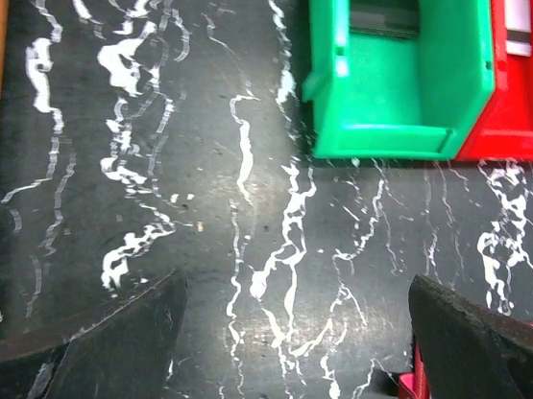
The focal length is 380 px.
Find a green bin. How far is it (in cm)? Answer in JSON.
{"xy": [391, 98], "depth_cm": 32.8}
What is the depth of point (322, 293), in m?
0.31
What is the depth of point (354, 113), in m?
0.32
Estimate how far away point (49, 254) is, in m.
0.26
